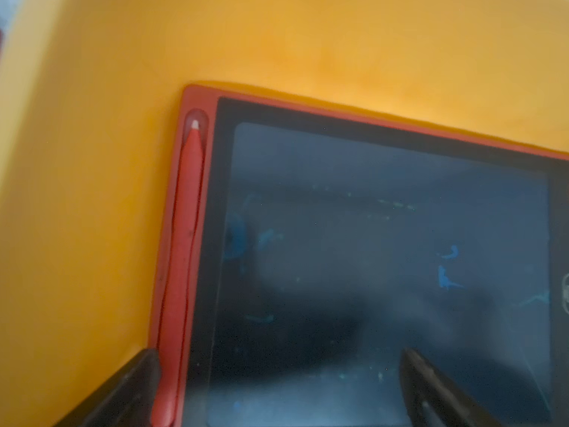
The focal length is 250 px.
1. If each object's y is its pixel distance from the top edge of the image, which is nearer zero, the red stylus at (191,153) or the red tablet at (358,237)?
The red stylus.
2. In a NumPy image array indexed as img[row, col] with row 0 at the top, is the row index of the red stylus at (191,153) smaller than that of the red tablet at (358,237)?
Yes.
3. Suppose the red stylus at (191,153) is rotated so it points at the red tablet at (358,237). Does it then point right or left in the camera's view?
Right.
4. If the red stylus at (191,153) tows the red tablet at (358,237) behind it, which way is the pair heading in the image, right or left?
Left.
